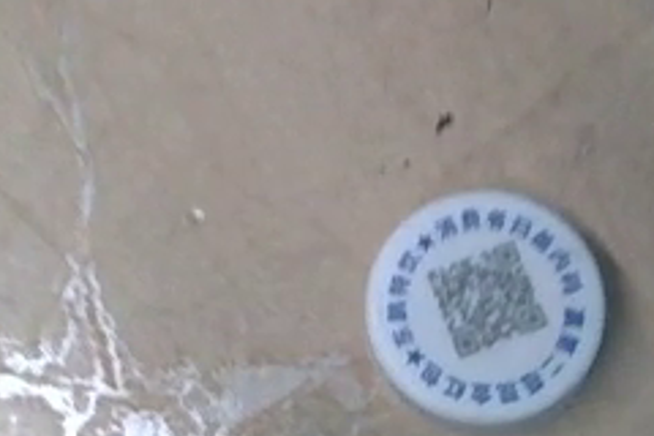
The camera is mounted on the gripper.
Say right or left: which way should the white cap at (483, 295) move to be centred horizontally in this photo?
left

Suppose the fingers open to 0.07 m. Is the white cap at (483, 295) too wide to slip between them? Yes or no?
no

